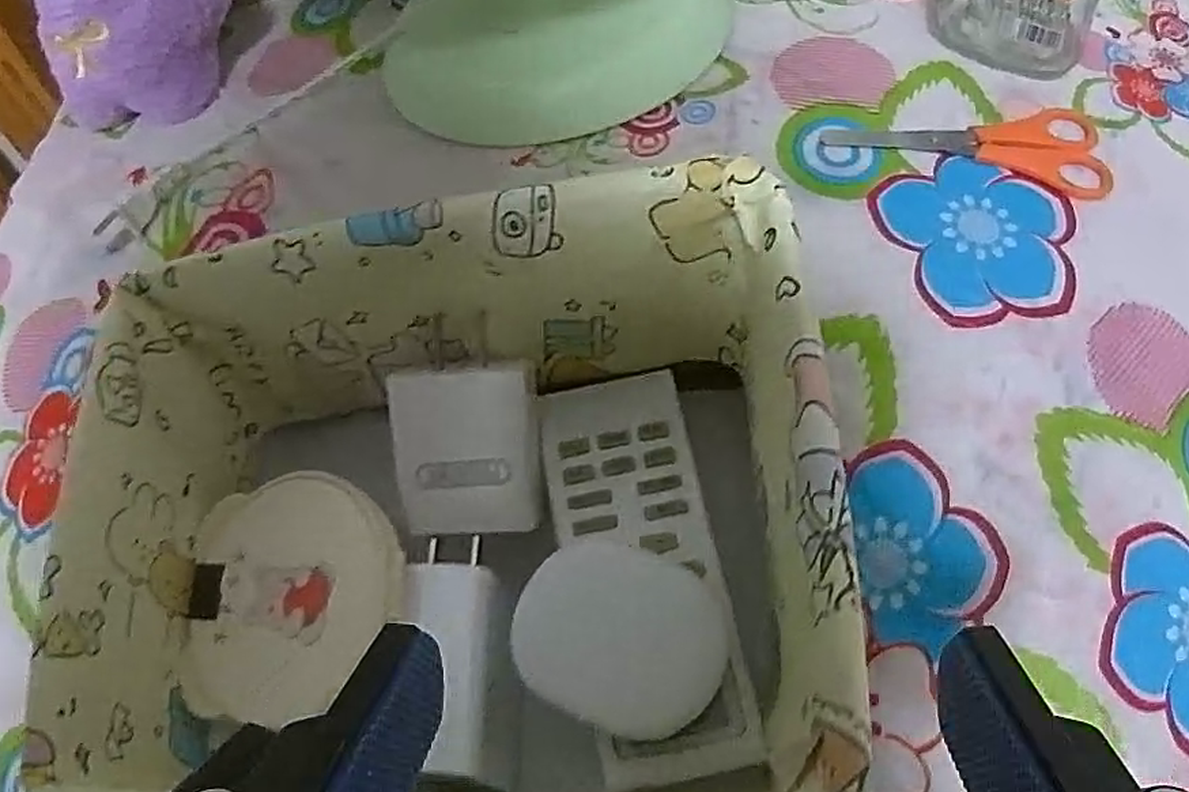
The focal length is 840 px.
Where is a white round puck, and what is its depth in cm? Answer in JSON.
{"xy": [621, 642], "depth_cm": 20.0}
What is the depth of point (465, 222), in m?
0.20
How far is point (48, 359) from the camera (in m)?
0.32
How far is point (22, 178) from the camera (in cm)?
38.8
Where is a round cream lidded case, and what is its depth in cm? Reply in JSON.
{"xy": [294, 581], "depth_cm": 20.5}
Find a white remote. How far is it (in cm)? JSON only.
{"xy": [627, 466], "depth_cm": 24.0}
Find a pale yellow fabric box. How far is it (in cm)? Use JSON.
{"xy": [138, 364], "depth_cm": 20.6}
